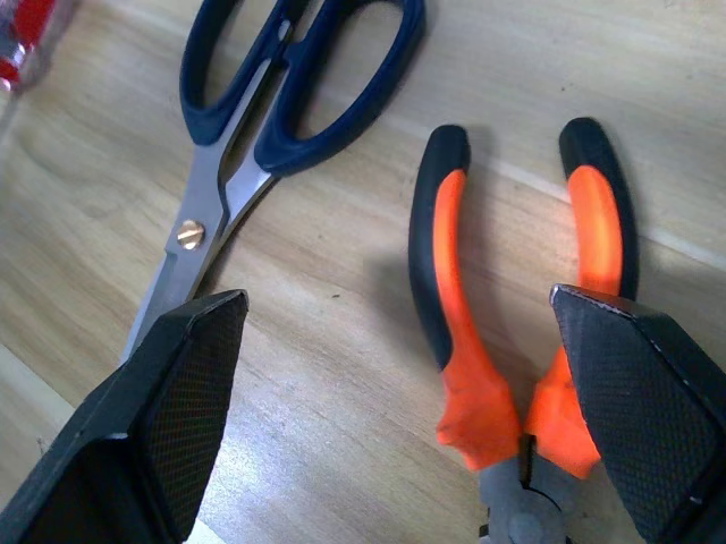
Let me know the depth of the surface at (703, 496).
2.3 in.
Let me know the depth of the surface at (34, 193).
7.4 in.
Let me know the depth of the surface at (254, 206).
6.2 in.
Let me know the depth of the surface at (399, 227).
5.6 in.
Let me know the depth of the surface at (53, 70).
7.8 in.
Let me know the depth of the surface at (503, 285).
5.1 in.
